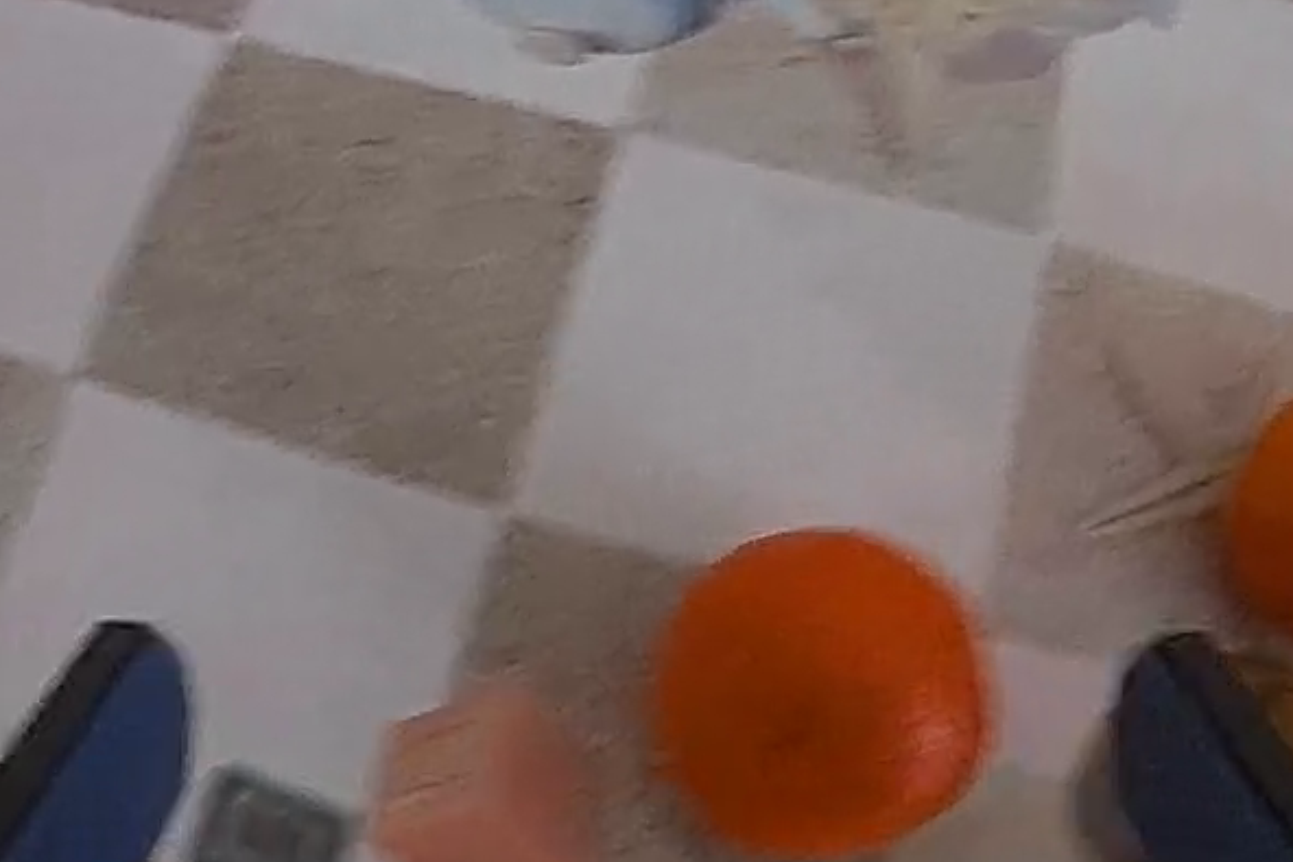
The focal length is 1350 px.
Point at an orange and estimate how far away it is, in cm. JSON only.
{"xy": [815, 675], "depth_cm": 14.0}
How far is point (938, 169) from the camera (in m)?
0.205
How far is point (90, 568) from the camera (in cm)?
17.4
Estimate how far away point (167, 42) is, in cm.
21.0
